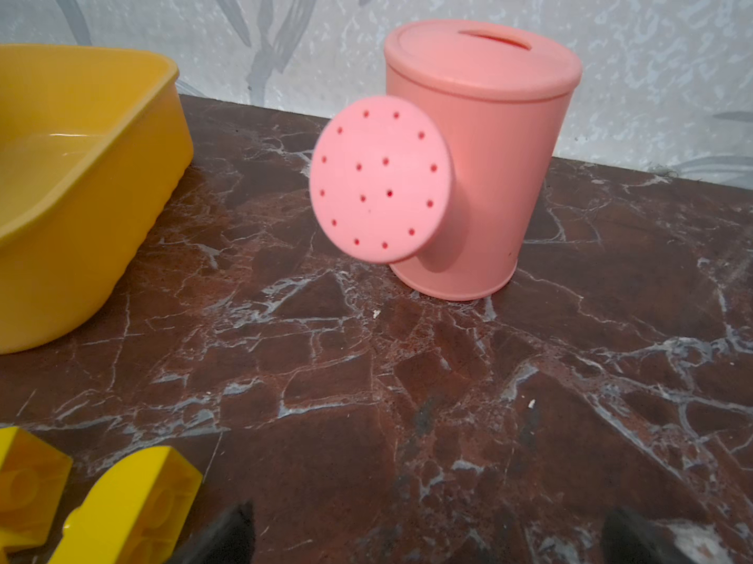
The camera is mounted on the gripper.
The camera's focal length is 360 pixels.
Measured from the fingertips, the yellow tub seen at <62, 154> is 0.395 metres away.
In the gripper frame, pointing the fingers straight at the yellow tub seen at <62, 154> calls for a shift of 0.291 metres to the left and 0.069 metres up.
